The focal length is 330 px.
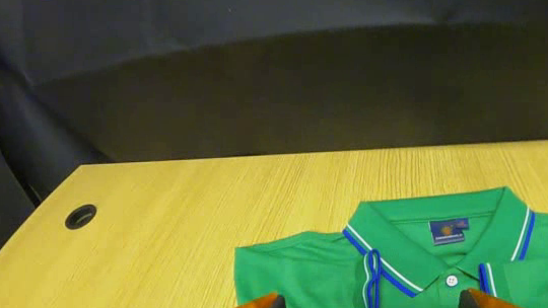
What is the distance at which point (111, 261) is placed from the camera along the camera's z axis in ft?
1.075

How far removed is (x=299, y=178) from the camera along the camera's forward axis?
0.358 m

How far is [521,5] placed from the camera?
0.180 metres

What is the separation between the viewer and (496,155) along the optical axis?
0.292 metres

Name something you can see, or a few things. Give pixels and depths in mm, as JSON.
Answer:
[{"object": "wooden table", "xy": [190, 216], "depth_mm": 355}]

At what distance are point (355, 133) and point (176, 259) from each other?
0.742 feet

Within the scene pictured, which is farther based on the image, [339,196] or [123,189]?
[123,189]

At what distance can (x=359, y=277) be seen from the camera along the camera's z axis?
21.8 centimetres

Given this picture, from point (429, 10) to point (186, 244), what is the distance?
32.9 cm

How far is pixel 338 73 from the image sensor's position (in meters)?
0.272

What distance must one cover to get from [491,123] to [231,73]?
252mm

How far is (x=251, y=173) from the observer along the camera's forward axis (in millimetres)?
396

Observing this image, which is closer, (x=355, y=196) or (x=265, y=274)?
(x=265, y=274)

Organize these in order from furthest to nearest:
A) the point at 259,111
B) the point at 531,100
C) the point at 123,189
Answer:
the point at 123,189 → the point at 259,111 → the point at 531,100

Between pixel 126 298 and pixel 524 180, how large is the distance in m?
0.414

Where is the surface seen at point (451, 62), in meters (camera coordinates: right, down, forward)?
(0.141, -0.091, 0.232)

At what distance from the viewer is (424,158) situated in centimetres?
31.9

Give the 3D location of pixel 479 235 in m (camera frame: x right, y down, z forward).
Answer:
(0.160, 0.074, 0.212)
